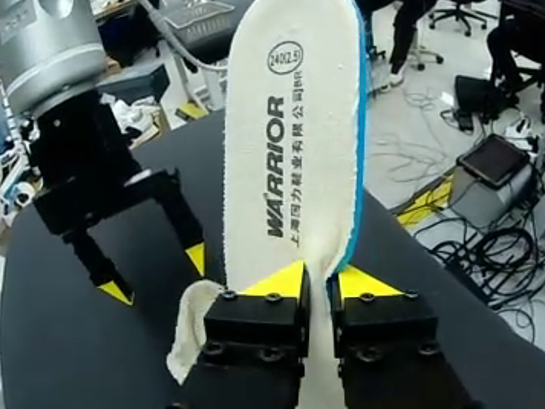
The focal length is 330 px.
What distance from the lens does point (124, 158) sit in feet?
0.838

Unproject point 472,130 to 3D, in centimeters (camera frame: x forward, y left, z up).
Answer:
(156.7, -114.1, 39.2)

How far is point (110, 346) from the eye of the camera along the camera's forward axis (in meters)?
0.365

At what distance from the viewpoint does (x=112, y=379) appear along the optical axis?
1.095 feet

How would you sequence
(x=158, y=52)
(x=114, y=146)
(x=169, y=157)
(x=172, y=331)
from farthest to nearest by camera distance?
(x=158, y=52) → (x=169, y=157) → (x=172, y=331) → (x=114, y=146)

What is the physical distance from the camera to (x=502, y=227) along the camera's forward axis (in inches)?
38.87

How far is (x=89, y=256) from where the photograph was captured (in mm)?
271

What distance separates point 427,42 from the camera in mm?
2436

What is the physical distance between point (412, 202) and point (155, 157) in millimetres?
1088

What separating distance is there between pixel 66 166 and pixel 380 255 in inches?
13.77

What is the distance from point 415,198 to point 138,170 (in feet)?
4.237

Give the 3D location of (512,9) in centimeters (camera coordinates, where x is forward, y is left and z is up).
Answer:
(104.0, -115.9, 91.9)

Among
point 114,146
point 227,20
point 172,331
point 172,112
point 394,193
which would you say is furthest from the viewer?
point 172,112

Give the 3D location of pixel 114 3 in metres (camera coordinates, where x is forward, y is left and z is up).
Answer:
(3.075, 2.076, 2.301)

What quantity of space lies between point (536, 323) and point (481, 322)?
81.6cm

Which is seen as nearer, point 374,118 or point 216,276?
point 216,276

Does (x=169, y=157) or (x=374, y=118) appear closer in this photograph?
(x=169, y=157)

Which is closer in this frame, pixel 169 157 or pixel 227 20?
pixel 169 157

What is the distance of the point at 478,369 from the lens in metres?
0.257

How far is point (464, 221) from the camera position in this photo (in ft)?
3.542

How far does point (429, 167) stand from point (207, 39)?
1193 millimetres

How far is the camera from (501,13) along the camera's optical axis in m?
1.111

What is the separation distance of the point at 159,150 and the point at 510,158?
1101 mm
